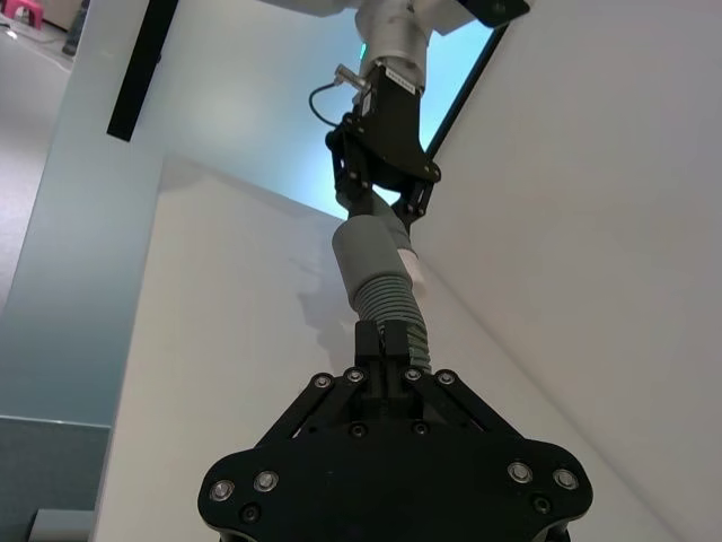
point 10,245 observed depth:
157.6 centimeters
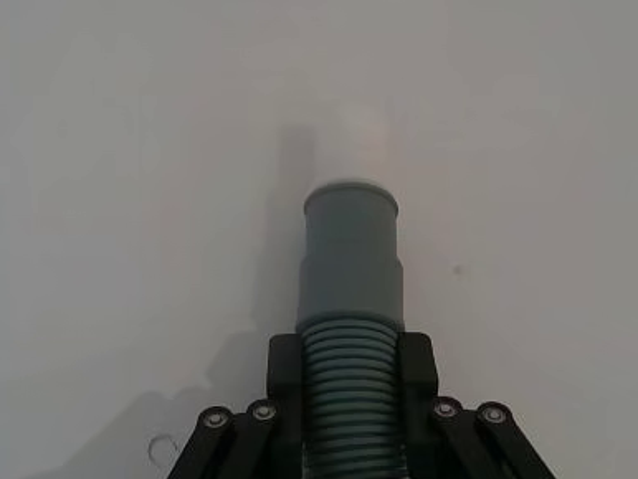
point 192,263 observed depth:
18.0 centimeters
